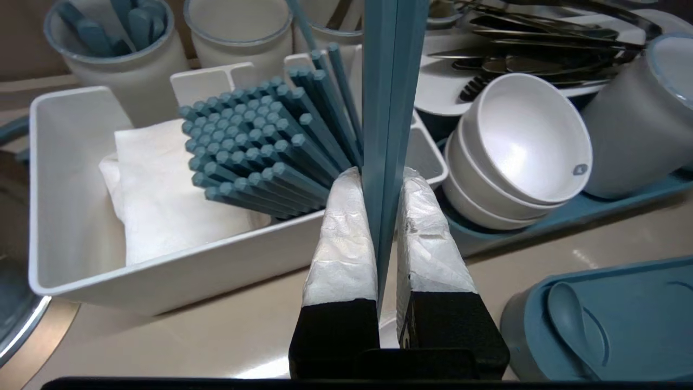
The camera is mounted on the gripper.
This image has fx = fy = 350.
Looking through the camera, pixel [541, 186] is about 30 centimeters away.
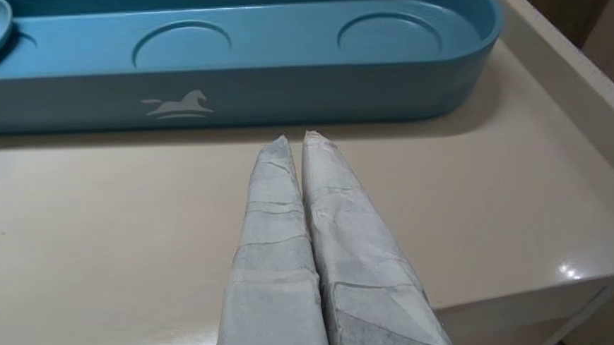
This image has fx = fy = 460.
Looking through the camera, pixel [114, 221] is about 25 centimeters away.
